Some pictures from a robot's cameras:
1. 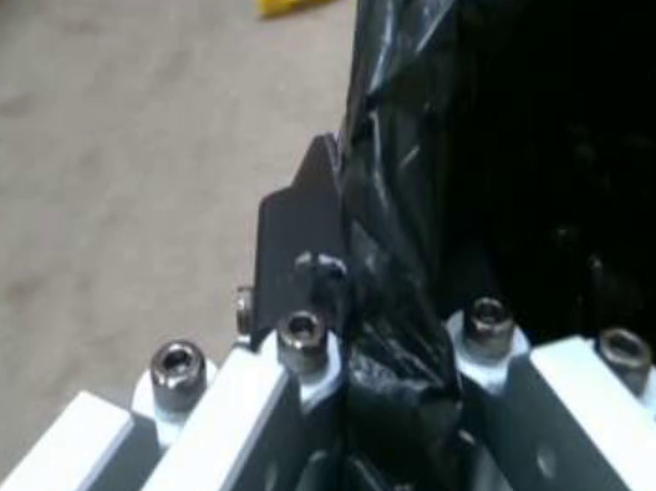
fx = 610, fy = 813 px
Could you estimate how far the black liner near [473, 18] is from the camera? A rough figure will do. About 0.11 m.
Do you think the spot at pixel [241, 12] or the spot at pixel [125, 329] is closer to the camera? The spot at pixel [125, 329].
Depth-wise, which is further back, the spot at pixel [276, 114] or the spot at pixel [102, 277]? The spot at pixel [276, 114].
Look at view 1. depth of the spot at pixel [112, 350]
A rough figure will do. About 0.51 m.
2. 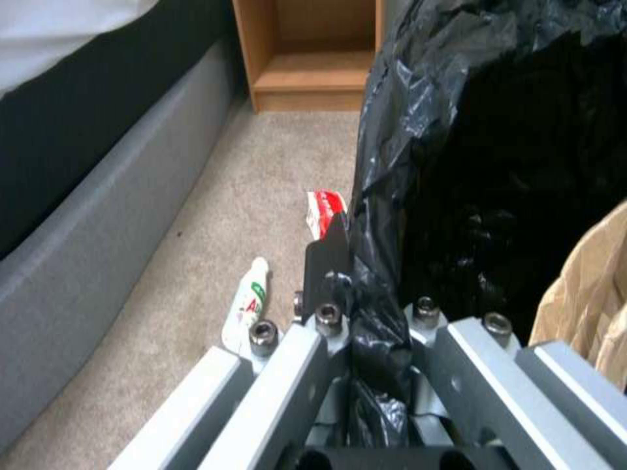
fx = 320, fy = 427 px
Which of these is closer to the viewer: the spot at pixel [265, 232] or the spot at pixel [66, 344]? The spot at pixel [66, 344].
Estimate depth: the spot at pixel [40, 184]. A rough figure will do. About 0.44 m.
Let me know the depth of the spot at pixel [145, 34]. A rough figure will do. About 0.58 m.
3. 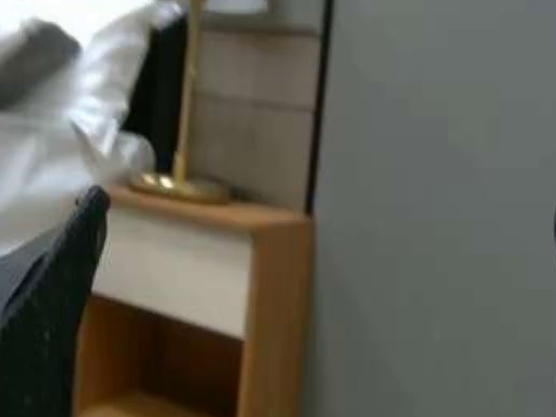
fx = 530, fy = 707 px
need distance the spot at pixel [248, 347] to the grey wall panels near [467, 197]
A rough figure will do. About 0.49 m.
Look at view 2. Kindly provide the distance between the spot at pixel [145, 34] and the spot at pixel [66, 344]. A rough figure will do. About 0.43 m.
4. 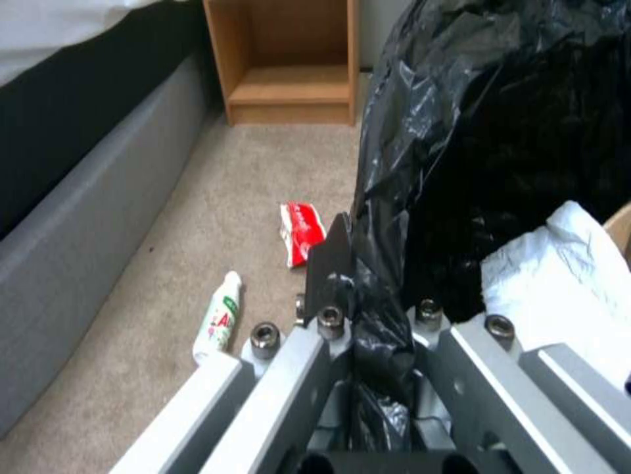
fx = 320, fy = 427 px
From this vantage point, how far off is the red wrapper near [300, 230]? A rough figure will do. About 0.63 m.
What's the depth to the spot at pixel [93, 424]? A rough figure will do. About 0.47 m.
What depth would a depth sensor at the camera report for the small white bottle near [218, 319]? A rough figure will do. About 0.51 m.
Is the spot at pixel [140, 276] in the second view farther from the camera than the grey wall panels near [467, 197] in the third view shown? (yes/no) No.
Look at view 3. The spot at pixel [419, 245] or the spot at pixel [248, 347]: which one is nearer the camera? The spot at pixel [248, 347].
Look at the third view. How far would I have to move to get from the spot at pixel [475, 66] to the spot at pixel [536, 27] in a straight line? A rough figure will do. About 0.12 m.
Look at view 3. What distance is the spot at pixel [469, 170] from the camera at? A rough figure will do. About 1.03 m.
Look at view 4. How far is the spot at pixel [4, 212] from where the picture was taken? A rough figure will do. About 0.44 m.
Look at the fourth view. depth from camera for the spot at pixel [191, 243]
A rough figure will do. About 0.69 m.
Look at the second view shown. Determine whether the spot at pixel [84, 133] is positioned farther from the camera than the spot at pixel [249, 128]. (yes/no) No.
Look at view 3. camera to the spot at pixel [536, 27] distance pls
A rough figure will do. About 0.98 m.
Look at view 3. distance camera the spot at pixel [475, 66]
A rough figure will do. About 1.02 m.
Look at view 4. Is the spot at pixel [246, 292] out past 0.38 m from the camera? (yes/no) Yes.
